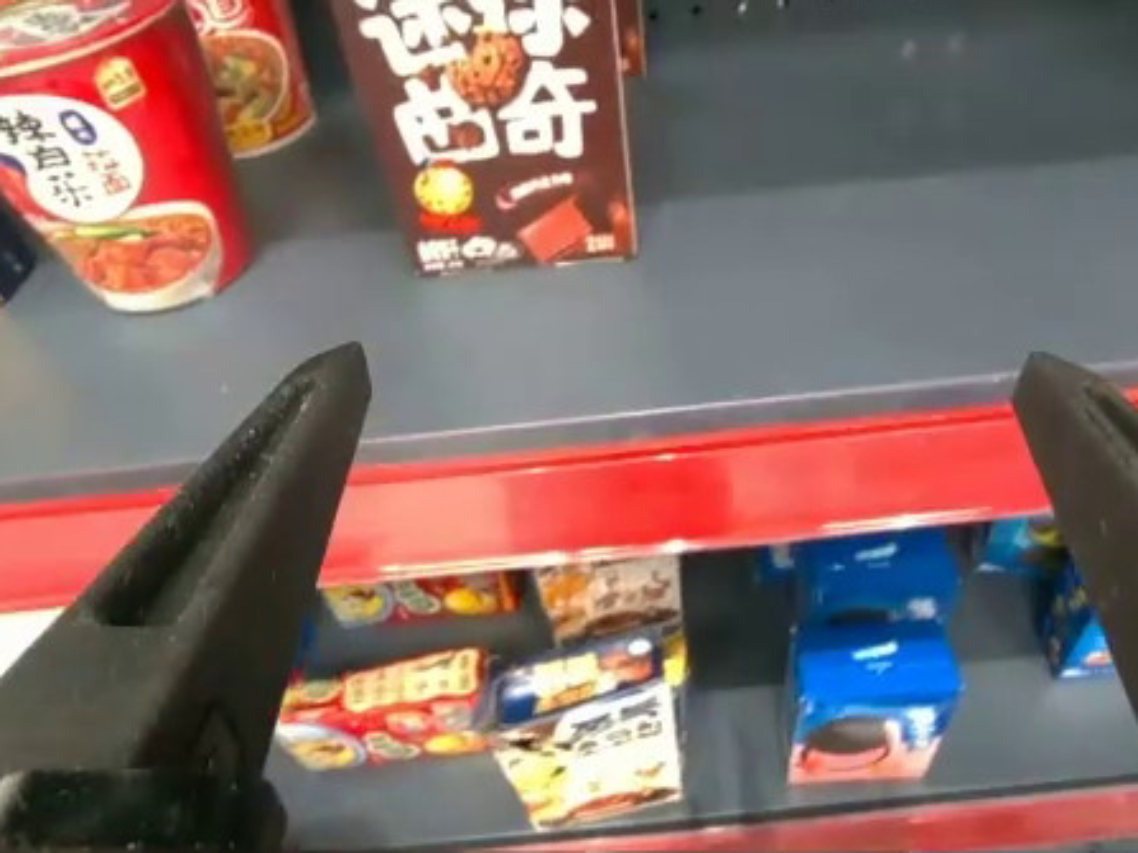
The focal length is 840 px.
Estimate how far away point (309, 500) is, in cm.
10.5
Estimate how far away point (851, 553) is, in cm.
52.9
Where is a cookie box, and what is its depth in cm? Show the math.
Position in the image: (484, 105)
Endpoints: (367, 114), (624, 111)
Apparent size = √((624 - 367)² + (114 - 111)²) = 257 px
Actual size ≈ 8.2 cm
Depth = focal length × actual size / apparent size = 840 × 8.2 / 257 = 26.8 cm
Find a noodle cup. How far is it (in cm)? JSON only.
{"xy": [67, 128], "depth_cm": 25.6}
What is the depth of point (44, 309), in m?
0.321
